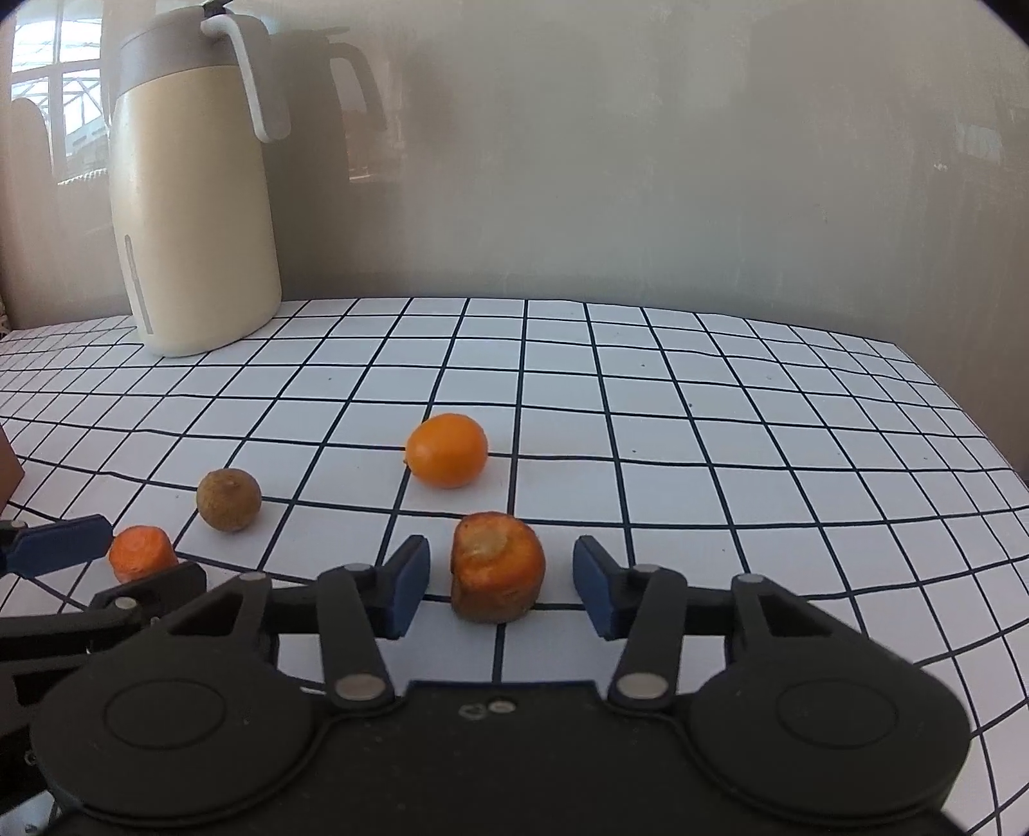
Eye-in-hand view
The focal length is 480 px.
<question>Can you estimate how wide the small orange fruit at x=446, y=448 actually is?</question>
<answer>about 34 mm</answer>
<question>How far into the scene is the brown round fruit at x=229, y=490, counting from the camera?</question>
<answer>about 168 mm</answer>
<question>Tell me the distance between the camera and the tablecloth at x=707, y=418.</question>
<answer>about 249 mm</answer>
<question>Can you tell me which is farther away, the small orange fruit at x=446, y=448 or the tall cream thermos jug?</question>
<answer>the tall cream thermos jug</answer>
